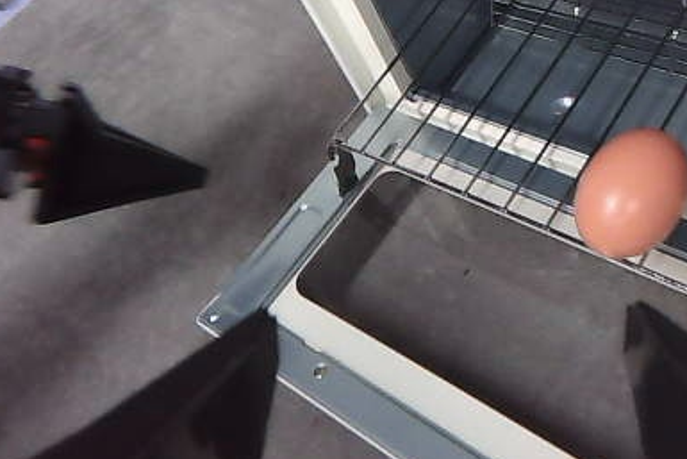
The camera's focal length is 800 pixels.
How wide is the egg, for grasping purposes? Tell me briefly. 5 cm or so.
